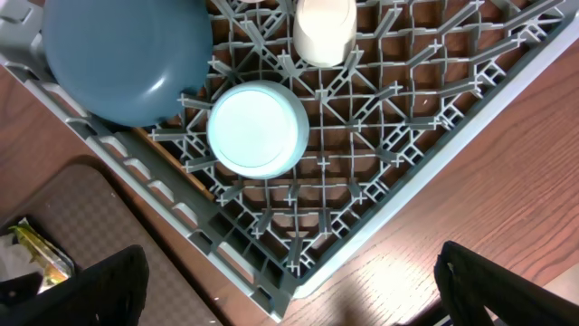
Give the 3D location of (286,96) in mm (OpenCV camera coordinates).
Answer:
(-1, -69, 311)

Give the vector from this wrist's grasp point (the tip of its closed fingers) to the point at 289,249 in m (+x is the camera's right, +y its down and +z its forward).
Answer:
(0.004, 0.085, 0.306)

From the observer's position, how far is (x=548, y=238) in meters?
0.38

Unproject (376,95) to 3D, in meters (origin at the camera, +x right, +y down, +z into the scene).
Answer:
(0.111, -0.081, 0.361)

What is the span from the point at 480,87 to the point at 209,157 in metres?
0.36

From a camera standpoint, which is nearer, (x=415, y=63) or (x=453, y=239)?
(x=415, y=63)

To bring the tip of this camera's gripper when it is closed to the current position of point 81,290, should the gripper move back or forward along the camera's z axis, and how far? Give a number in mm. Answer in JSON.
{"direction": "back", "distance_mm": 28}

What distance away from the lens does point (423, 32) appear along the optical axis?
0.35 metres

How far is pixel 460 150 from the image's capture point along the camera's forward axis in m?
0.36

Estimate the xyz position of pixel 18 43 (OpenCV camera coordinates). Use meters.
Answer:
(-0.323, -0.142, 0.351)

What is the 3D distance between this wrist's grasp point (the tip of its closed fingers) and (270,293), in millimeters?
283

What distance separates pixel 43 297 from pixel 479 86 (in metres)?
0.44

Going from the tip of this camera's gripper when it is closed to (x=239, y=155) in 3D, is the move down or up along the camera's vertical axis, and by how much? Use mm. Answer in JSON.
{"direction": "up", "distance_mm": 42}

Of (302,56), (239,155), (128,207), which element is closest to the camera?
(239,155)

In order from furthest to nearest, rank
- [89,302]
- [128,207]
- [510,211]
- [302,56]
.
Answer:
[128,207] > [510,211] > [302,56] > [89,302]

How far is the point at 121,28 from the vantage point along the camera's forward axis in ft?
1.01

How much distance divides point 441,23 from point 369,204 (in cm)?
24.2

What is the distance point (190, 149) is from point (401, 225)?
30.8 cm

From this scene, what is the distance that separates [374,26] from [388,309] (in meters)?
0.39

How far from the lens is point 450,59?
1.160 ft

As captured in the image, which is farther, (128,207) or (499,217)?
(128,207)

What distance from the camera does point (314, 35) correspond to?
11.35 inches

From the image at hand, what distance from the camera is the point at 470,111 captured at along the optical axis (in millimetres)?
360

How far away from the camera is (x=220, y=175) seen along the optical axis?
0.41m

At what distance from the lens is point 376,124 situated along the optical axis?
14.71 inches

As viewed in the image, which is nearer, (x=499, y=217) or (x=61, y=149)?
(x=499, y=217)

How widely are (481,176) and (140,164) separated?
436mm
